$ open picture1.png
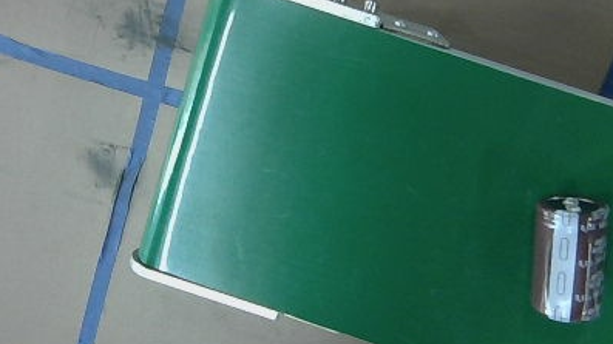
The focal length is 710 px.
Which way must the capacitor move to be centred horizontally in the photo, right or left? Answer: left
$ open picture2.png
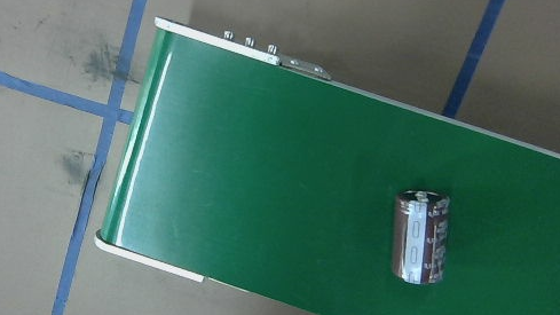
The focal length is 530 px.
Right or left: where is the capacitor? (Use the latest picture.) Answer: right
